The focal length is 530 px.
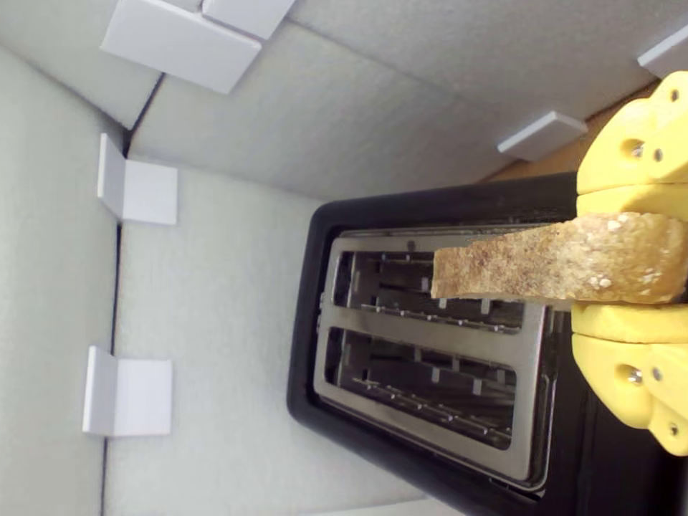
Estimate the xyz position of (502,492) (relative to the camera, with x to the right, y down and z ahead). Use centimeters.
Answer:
(10.1, 15.0, 35.5)

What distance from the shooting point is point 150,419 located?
0.524 m

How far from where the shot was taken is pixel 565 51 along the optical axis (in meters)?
0.541

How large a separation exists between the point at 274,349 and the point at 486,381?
9.98 inches

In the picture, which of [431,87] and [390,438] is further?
[431,87]

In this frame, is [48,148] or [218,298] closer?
[48,148]

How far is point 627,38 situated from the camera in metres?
0.529

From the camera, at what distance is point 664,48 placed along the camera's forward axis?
536mm

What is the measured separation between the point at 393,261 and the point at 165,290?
0.263m

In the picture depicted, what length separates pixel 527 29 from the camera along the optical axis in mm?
509

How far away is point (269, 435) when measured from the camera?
0.593m

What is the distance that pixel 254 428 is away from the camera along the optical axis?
0.585 m

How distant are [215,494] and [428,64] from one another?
1.575ft

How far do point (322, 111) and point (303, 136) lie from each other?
52 mm

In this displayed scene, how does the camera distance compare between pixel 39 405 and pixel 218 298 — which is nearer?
pixel 39 405

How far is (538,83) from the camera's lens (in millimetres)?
580

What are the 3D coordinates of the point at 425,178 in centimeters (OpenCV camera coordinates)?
(11.0, -10.7, 74.3)
